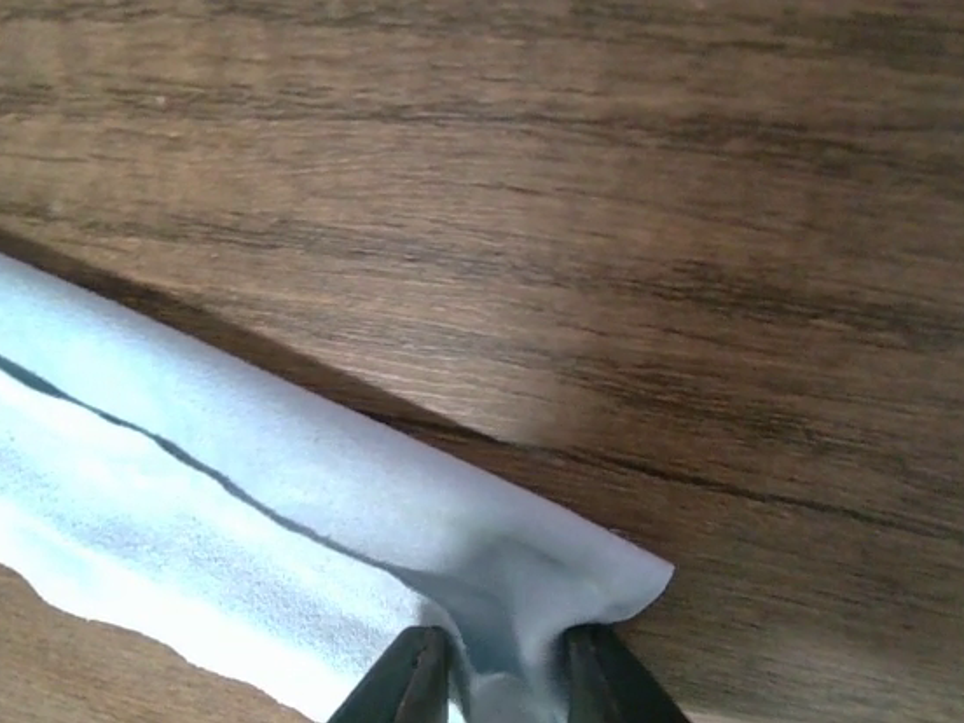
1. How close are the fingertips to the cloth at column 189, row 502, distance-wise? Round it.
Close to 0.05 m.
